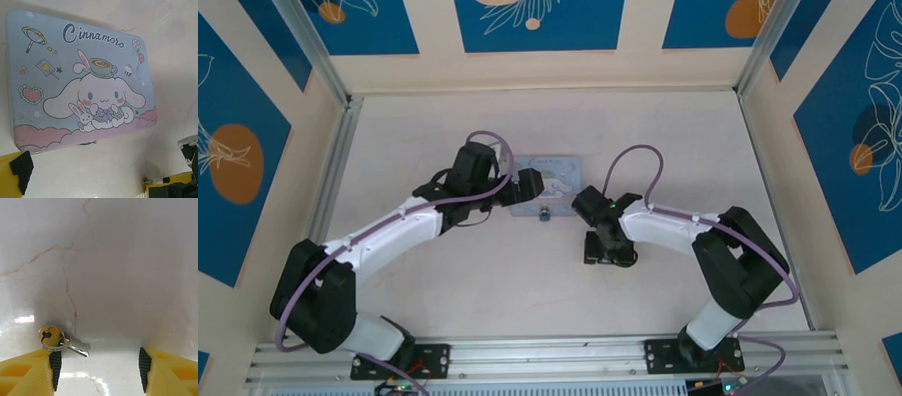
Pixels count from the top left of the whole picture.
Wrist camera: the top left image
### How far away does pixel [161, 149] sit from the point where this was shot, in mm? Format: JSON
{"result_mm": 323}

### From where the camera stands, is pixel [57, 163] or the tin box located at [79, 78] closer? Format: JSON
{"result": "tin box located at [79, 78]"}

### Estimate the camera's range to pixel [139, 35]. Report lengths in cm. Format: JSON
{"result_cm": 34.5}

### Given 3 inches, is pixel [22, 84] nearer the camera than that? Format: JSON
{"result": false}

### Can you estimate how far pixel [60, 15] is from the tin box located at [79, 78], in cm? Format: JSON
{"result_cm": 14.4}

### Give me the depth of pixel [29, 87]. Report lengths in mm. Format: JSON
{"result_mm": 142}

